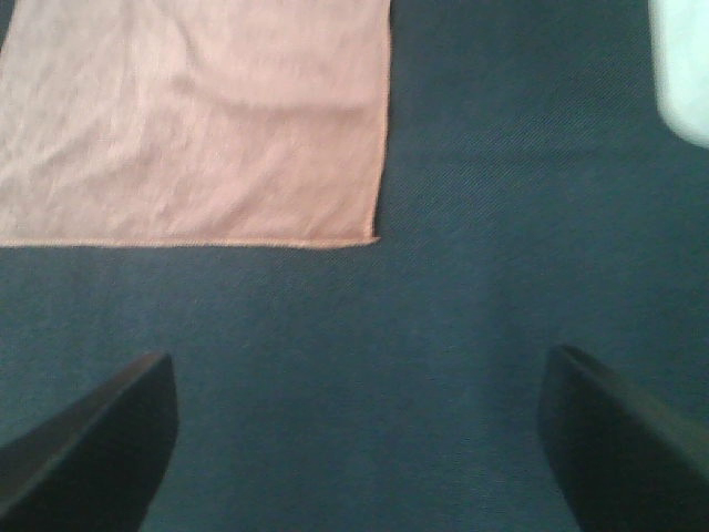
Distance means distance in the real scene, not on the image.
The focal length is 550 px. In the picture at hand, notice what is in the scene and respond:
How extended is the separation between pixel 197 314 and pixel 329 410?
0.113 metres

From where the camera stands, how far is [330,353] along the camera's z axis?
0.350 m

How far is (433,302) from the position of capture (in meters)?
0.341

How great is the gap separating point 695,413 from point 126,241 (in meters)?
0.374

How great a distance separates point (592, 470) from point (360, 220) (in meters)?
0.274

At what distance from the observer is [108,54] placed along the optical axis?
452 mm

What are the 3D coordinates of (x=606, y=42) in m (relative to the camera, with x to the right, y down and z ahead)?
(0.158, -0.129, 0.352)

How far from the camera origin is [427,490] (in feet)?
1.045

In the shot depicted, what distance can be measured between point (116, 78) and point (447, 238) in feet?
0.966

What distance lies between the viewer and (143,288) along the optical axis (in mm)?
394

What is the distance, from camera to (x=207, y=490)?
352mm

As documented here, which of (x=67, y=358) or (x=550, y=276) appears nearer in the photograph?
(x=550, y=276)

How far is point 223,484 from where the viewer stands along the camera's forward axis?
0.350m

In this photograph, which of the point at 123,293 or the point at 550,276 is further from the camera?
the point at 123,293

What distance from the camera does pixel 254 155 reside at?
396 mm

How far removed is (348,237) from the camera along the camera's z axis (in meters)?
0.364

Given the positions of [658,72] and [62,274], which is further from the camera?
[62,274]

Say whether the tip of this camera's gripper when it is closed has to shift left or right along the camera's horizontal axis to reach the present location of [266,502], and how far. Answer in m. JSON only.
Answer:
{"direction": "left", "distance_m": 0.054}

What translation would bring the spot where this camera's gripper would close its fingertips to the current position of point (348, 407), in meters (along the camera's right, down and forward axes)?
(-0.004, 0.067, 0.220)

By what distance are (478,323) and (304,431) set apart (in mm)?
126

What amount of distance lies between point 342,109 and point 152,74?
0.531ft

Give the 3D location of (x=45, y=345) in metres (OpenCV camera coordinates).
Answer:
(-0.223, 0.071, 0.405)

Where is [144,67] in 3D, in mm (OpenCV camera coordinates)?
(-165, -141, 440)

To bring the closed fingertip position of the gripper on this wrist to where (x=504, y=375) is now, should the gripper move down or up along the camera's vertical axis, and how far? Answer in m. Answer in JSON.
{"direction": "down", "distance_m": 0.043}

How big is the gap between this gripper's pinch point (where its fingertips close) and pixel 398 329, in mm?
225
